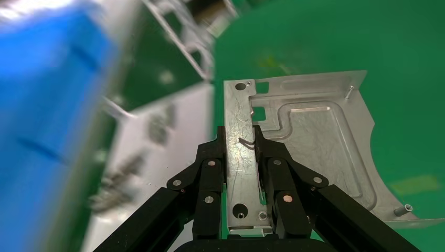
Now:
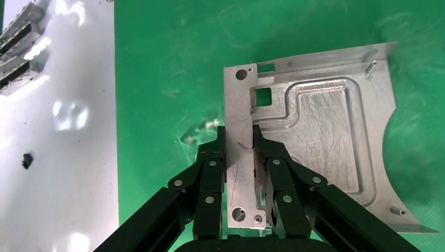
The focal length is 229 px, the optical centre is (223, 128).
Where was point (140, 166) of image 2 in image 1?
out of view
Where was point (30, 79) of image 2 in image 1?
[125, 207]
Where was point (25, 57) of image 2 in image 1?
[123, 189]
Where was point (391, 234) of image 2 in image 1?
on the gripper
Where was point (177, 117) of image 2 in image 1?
out of view
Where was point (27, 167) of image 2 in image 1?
out of view
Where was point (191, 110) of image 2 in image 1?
out of view
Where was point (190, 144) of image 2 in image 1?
out of view
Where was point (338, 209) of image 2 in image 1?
on the gripper
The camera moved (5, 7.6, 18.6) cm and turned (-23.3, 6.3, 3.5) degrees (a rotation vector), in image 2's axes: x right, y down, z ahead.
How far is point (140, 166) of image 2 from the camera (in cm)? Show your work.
Same point in image 1: out of view, so can't triangulate
Estimated depth ≈ 21.0 cm
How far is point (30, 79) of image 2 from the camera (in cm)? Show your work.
Same point in image 1: (125, 207)
Lens distortion: small
Without the rotation = (125, 207) rotated by (23.3, -6.3, -3.5) degrees = (103, 119)
Parallax in x = 103 - 30 = 73 px
Pixels from centre = 103 - 223 = -120 px
Depth = (focal length * move right - pixels from centre * move ahead) / parallax = (229 * 5 - (-120) * 18.6) / 73 = (1145 - (-2232)) / 73 = 3377 / 73 = 46.3 cm
